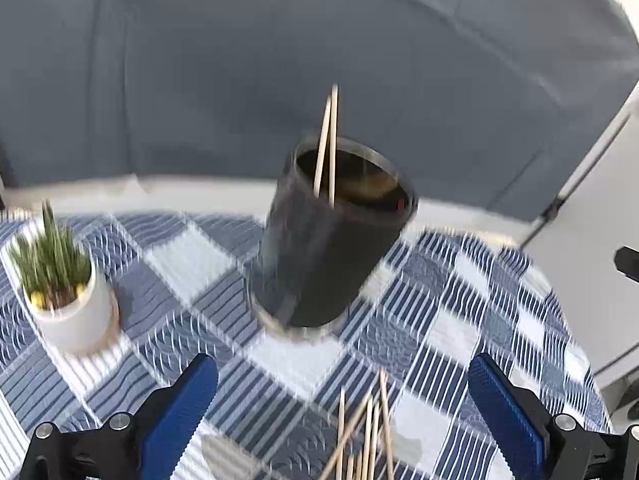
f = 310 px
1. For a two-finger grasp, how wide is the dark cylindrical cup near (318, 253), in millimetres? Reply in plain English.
Something like 92mm.
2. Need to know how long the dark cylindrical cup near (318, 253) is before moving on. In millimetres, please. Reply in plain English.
Around 187mm, longest side.
